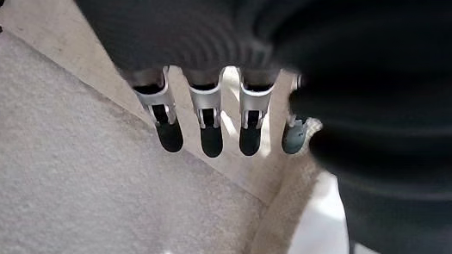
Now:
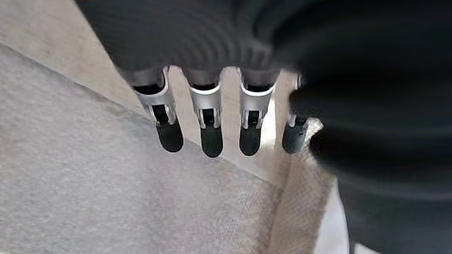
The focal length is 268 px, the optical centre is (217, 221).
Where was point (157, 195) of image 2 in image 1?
[144, 199]
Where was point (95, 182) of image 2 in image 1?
[83, 177]
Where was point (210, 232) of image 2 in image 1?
[194, 243]
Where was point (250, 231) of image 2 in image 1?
[236, 243]
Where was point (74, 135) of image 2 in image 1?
[71, 130]
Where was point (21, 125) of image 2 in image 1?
[20, 113]
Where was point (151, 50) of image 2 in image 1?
on the gripper
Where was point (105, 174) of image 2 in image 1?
[95, 171]
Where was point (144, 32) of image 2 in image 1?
on the gripper
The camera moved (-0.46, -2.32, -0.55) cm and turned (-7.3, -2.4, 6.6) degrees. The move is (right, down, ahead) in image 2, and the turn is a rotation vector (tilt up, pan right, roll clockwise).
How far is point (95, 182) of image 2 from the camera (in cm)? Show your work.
Match in image 1: (83, 177)
Lens distortion: small
Without the rotation = (83, 177) rotated by (7.3, 2.4, -6.6) degrees = (87, 158)
Disparity in y = 158 − 182 = -24 px
Pixels from centre = 158 − 221 = -63 px
Depth = (focal length × move down − pixels from centre × move ahead) / disparity = (268 × (-2.32) − (-63) × (-0.55)) / (-24) = (-621.76 − 34.65) / (-24) = -656.41 / (-24) = 27.4 cm
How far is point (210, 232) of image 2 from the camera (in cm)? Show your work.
Match in image 1: (194, 243)
Lens distortion: small
Without the rotation = (194, 243) rotated by (7.3, 2.4, -6.6) degrees = (206, 211)
Disparity in y = 211 − 232 = -21 px
Pixels from centre = 211 − 221 = -10 px
Depth = (focal length × move down − pixels from centre × move ahead) / disparity = (268 × (-2.32) − (-10) × (-0.55)) / (-21) = (-621.76 − 5.5) / (-21) = -627.26 / (-21) = 29.9 cm
